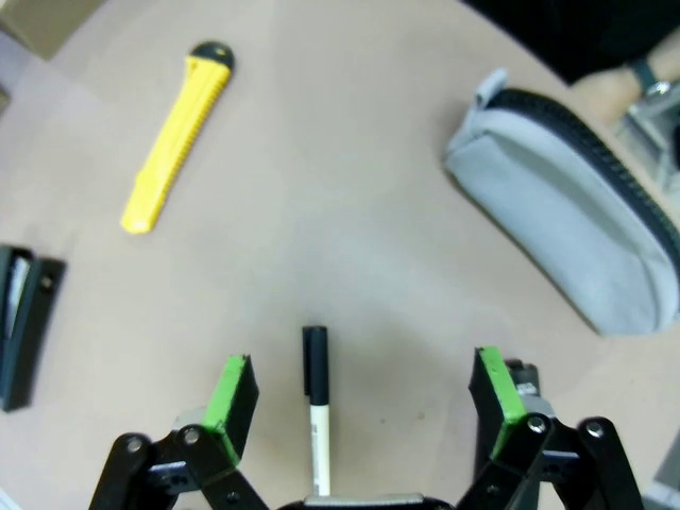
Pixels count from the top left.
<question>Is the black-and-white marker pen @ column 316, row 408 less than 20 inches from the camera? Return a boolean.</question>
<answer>true</answer>
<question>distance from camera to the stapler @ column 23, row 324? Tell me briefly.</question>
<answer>It's roughly 7.8 inches from the lens.</answer>
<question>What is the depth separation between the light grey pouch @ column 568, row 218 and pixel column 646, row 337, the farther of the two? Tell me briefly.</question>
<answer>About 2.5 inches.</answer>
